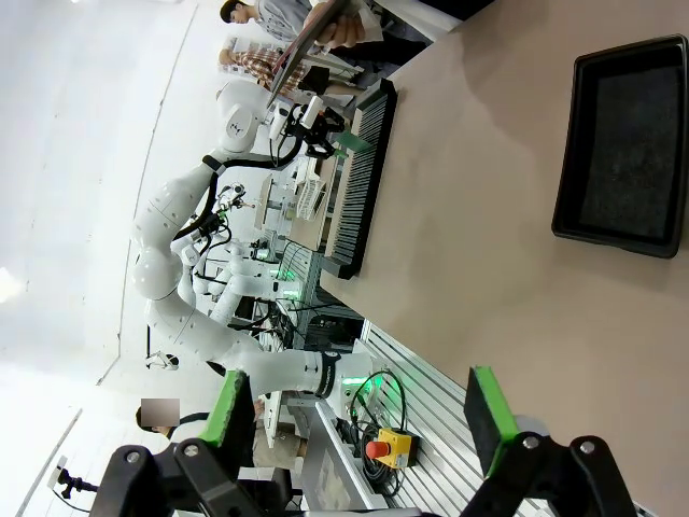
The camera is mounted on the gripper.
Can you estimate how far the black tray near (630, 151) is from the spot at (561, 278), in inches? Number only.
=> 5.6
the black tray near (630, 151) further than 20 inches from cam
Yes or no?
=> No
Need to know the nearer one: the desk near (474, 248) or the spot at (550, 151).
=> spot at (550, 151)
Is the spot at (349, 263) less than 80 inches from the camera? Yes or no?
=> Yes
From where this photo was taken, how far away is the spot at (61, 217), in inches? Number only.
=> 156.1
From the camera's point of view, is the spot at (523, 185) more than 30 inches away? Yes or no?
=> No
